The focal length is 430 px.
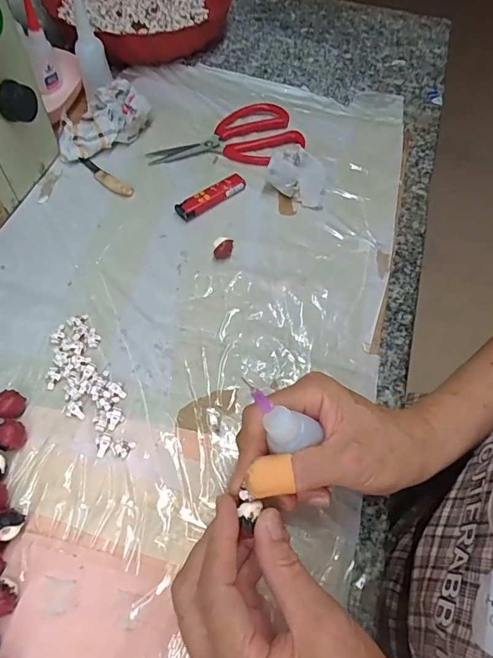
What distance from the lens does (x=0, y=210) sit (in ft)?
1.315

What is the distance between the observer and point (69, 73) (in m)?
0.534

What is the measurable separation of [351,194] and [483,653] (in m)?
0.384

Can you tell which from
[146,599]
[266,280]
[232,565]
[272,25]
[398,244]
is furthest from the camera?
[272,25]

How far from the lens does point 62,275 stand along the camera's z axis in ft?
1.248

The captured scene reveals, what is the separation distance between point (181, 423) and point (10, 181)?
0.287 m

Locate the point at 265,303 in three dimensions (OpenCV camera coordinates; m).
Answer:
(0.016, -0.022, 0.372)

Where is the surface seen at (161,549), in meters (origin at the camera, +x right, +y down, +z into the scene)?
(-0.053, 0.138, 0.267)

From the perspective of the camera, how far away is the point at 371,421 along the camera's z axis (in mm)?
244

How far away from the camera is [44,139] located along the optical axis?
44.1 centimetres

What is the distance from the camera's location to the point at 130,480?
290 millimetres

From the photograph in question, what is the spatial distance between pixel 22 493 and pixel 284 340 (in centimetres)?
21.8

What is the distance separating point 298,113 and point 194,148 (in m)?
0.145

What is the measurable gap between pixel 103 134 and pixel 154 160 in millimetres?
58

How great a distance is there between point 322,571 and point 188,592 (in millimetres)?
105

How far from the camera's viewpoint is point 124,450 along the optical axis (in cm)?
29.5

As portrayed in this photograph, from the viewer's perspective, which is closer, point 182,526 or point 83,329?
point 182,526

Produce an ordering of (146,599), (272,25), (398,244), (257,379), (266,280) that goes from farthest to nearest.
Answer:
(272,25) > (398,244) > (266,280) > (257,379) > (146,599)

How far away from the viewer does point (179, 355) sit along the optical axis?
343 millimetres

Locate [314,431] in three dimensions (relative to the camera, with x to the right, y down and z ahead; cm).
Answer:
(3.8, 5.7, 23.9)

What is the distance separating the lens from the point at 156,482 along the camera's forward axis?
0.289 meters

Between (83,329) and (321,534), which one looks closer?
(321,534)
